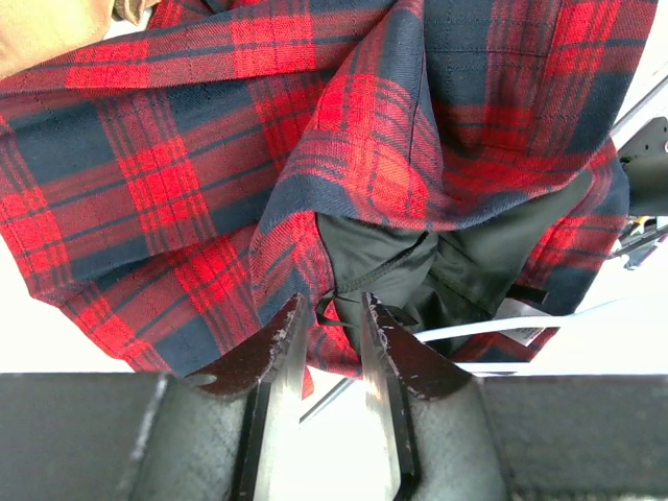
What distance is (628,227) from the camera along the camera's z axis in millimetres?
460

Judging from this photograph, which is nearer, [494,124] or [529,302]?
[494,124]

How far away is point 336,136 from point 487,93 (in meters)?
0.118

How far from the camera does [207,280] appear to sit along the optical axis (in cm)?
23.2

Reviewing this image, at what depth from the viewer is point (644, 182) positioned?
0.397 metres

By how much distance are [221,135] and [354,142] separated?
0.301 ft

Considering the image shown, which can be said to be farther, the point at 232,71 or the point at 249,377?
the point at 232,71

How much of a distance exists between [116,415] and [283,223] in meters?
0.131

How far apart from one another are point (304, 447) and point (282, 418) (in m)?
0.253

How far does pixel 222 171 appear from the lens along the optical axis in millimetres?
219

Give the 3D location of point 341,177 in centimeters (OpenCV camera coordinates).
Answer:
(0.1, -2.5, 15.0)

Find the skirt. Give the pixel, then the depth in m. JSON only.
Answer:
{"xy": [157, 177], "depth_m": 0.221}

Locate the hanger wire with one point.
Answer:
[491, 326]

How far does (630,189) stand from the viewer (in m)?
0.409

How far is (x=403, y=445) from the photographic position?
0.206 feet

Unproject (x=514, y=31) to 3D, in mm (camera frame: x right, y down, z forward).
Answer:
(88, -108, 207)

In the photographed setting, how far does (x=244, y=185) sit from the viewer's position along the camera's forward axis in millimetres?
221

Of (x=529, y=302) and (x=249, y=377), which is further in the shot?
(x=529, y=302)

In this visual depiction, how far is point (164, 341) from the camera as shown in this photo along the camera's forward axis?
9.38 inches
